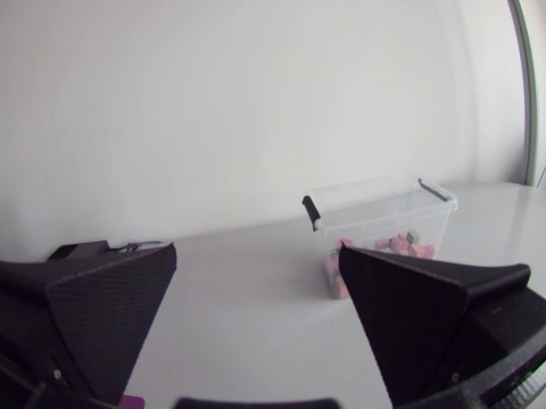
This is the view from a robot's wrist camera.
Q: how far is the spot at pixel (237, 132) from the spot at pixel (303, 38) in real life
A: I'd say 348mm.
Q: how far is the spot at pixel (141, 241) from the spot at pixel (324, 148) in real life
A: I'd say 689mm.
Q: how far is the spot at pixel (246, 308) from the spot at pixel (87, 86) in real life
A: I'd say 787mm.
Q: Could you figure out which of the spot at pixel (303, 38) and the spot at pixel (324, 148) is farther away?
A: The more distant is the spot at pixel (324, 148).
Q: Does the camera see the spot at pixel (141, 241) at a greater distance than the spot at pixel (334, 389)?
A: yes
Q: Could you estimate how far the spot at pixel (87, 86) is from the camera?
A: 591mm or so.
